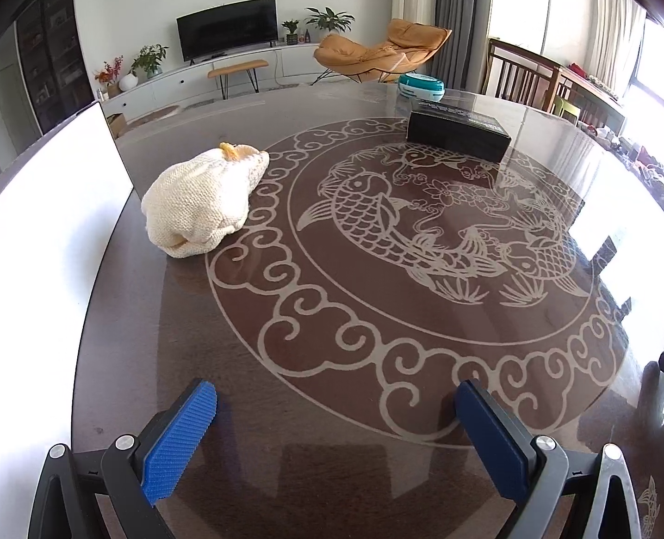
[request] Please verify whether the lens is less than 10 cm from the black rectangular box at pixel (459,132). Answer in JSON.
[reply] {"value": false}
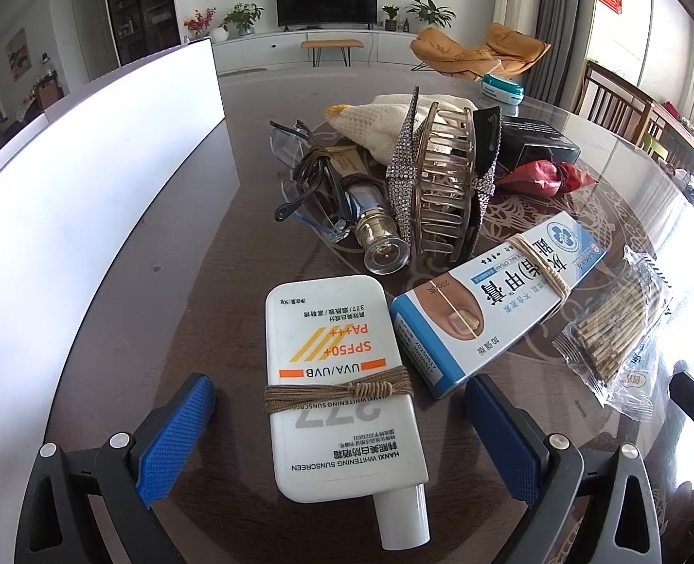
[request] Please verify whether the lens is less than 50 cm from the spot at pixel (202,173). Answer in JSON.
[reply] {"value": true}
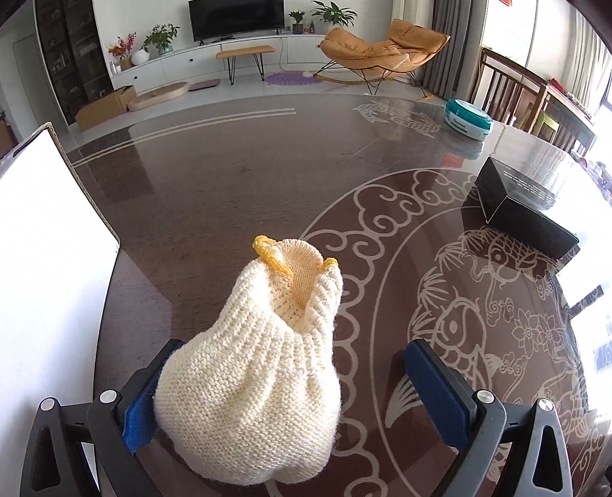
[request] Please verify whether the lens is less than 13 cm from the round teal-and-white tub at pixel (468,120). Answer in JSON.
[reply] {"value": false}
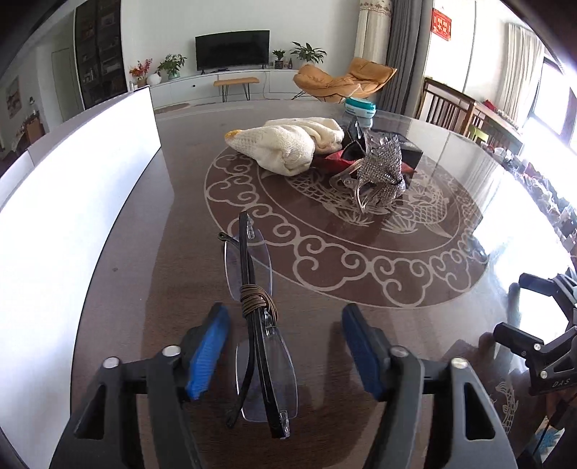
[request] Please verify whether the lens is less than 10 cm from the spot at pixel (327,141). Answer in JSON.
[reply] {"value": false}
